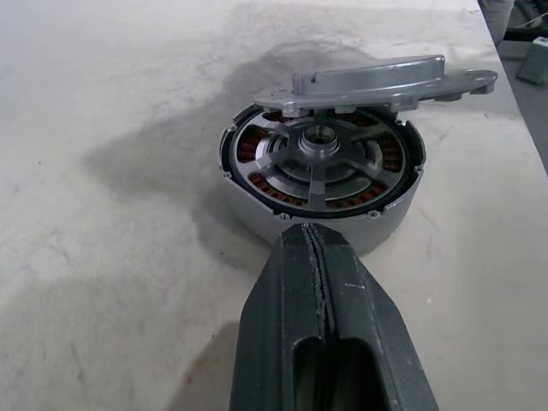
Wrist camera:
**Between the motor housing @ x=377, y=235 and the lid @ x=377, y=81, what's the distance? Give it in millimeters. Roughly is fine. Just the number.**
60

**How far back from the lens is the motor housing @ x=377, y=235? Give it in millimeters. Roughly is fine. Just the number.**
138

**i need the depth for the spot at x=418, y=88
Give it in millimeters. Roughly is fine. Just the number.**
116

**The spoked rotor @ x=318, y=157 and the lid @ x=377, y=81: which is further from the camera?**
spoked rotor

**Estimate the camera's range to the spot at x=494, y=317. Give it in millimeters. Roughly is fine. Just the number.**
129

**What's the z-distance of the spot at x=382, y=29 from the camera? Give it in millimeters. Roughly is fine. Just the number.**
310

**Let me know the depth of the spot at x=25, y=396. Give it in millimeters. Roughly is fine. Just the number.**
117

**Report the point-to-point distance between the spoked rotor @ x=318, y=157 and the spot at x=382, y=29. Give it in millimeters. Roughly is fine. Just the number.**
235

